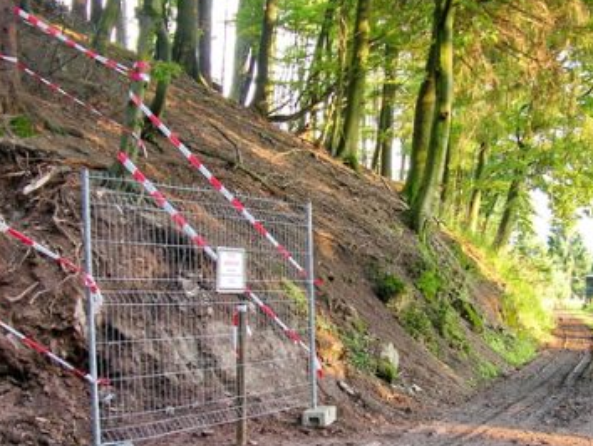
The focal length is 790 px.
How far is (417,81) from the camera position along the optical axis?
75.3 feet

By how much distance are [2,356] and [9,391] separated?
0.34 meters

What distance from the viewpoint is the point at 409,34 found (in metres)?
19.1

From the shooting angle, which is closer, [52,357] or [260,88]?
[52,357]

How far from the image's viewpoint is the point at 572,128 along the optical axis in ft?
69.9

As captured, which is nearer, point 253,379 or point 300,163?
point 253,379

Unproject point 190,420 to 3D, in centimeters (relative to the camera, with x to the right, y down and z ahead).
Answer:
(-103, 191, 757)

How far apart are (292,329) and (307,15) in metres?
15.9

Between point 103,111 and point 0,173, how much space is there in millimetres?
4086

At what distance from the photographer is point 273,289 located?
9578 millimetres

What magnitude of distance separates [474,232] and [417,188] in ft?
32.8

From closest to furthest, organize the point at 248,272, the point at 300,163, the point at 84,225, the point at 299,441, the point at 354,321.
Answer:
the point at 84,225 → the point at 299,441 → the point at 248,272 → the point at 354,321 → the point at 300,163

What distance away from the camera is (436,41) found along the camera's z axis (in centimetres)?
1654

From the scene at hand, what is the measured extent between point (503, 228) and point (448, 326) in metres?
16.6

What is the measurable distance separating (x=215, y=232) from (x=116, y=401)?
2.93 meters

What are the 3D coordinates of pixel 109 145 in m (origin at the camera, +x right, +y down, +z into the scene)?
(-2.39, -0.98, 10.55)

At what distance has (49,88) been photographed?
11792mm

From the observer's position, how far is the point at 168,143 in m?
11.8

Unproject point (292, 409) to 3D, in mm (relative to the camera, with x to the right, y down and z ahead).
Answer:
(-47, 2128, 8825)

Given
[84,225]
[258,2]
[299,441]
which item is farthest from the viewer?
[258,2]

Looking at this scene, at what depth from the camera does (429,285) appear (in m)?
14.2

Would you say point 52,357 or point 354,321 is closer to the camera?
point 52,357

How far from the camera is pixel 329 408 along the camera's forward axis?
8696 millimetres
